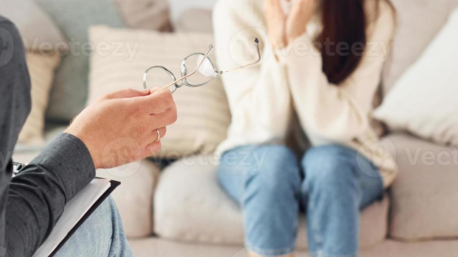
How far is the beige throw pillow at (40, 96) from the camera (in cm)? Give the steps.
Edge pixels: (43, 51), (34, 145)
Real span ≈ 30.9 cm
Span in the image = √((43 - 34)² + (145 - 51)²) = 94 px
Focal length ≈ 640 px
Distance = focal length · real span / span in the image = 640 · 30.9 / 94 = 210.4 cm
